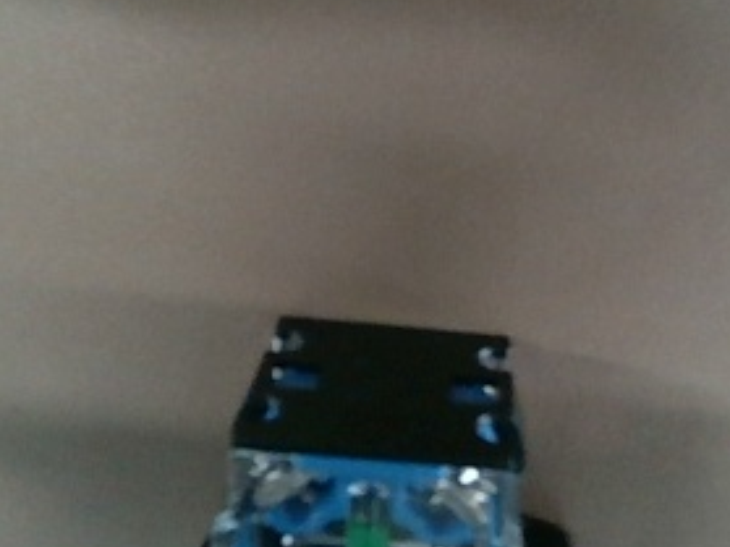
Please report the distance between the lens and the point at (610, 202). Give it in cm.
12.5 cm

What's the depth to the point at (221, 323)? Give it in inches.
5.6 in

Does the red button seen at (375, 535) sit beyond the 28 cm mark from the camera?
no

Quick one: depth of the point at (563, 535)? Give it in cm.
15.2 cm

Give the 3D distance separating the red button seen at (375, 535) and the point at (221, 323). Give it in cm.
3.8 cm

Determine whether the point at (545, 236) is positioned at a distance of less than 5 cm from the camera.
no

